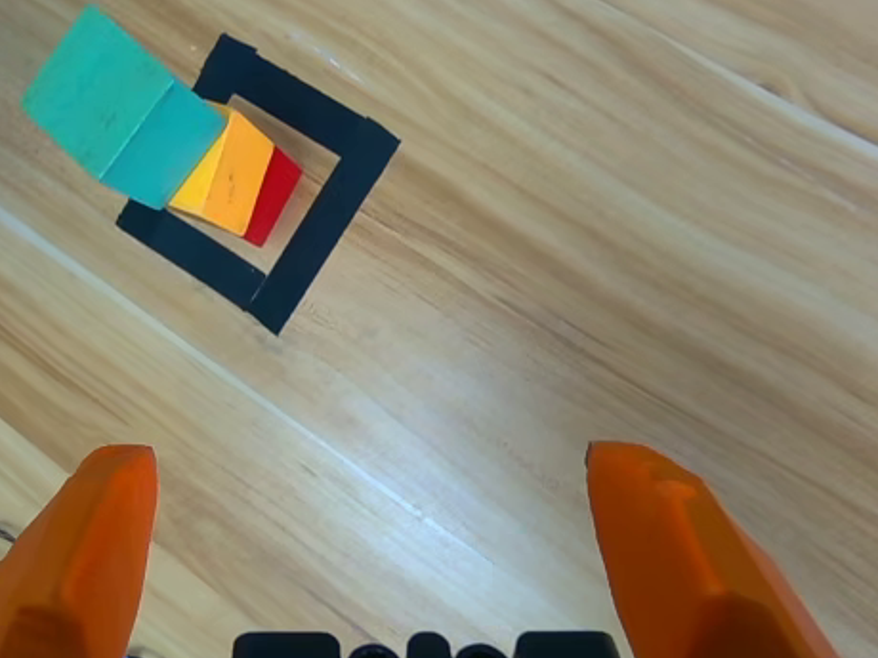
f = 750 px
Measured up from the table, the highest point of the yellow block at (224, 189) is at 3.2 inches.
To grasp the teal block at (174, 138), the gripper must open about 1.5 inches.
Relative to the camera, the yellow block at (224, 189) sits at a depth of 10.7 inches.
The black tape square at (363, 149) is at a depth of 13.0 inches.
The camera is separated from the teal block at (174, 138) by 9.5 inches.
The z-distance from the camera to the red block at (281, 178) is 12.6 inches.
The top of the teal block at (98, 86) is 4.8 inches above the table.
